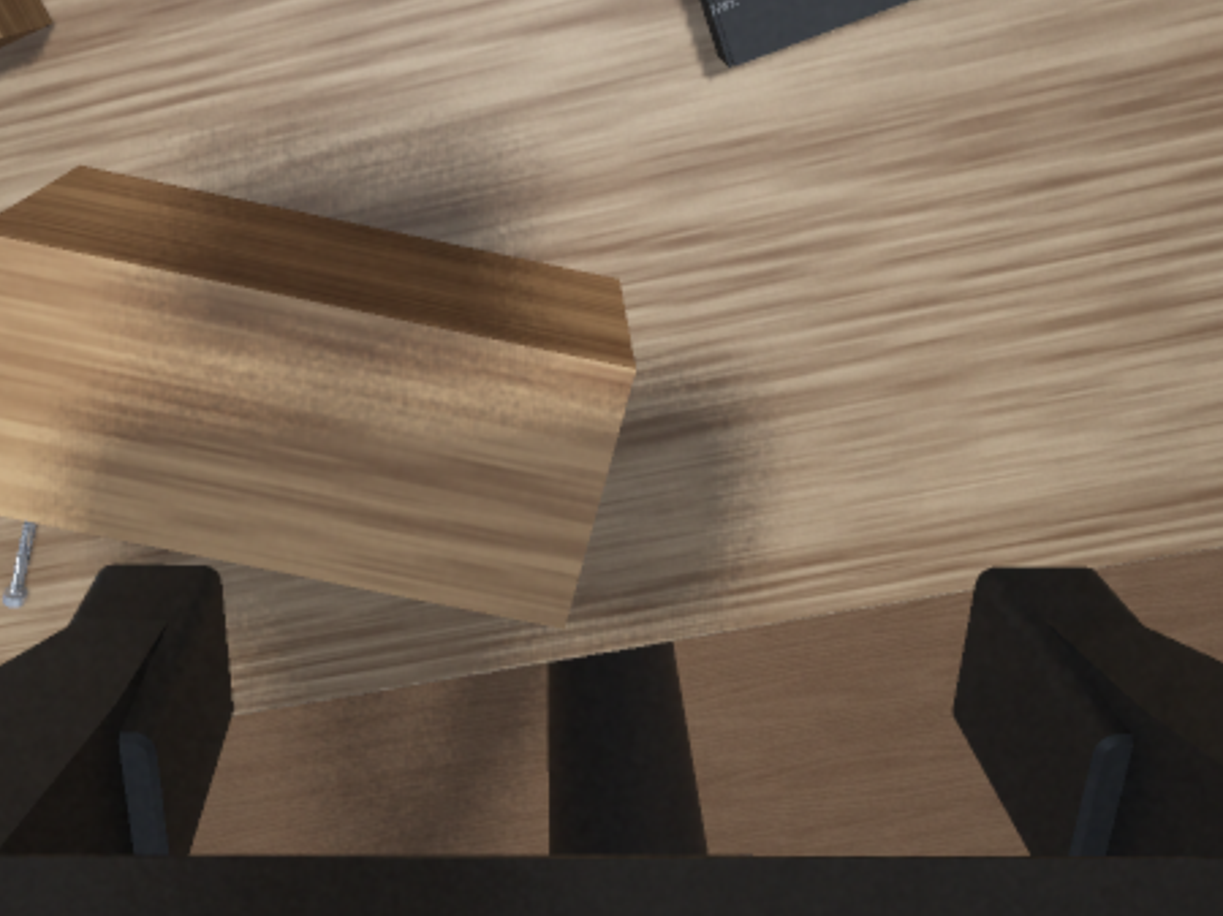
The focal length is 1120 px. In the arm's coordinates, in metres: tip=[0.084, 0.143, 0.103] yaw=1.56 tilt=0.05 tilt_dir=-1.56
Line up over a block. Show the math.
Block: pixel (292, 392)
Spot straight below the gripper: (567, 207)
Error right in the image ≈ -0.051 m
Error up in the image ≈ -0.023 m
Image right, in the arm's axes = (cos(yaw), sin(yaw)) = (cos(1.56), sin(1.56)) = (0.011, 1.000)
Image up, in the arm's axes = (-sin(yaw), cos(yaw)) = (-1.000, 0.011)
Move = error right · image right + error up · image up = -0.051 · (0.011, 1.000) + (-0.023) · (-1.000, 0.011) = (0.022, -0.051) m
New position = tip + move = (0.084, 0.143) + (0.022, -0.051) = (0.106, 0.092) m
Distance to move = √(0.022² + (-0.051)²) = 0.056 m
Lined up before the move (within 0.02 m)? 0.056 ≥ 0.02, so no
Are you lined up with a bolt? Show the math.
Bolt: pixel (17, 585)
Spot straight below the gripper: (567, 207)
Error right in the image ≈ -0.134 m
Error up in the image ≈ -0.097 m
Image right, in the arm's axes = (cos(yaw), sin(yaw)) = (cos(1.56), sin(1.56)) = (0.011, 1.000)
Image up, in the arm's axes = (-sin(yaw), cos(yaw)) = (-1.000, 0.011)
Move = error right · image right + error up · image up = -0.134 · (0.011, 1.000) + (-0.097) · (-1.000, 0.011) = (0.096, -0.135) m
New position = tip + move = (0.084, 0.143) + (0.096, -0.135) = (0.180, 0.008) m
Distance to move = √(0.096² + (-0.135)²) = 0.166 m
Lined up (within 0.02 m)? 0.166 ≥ 0.02, so no
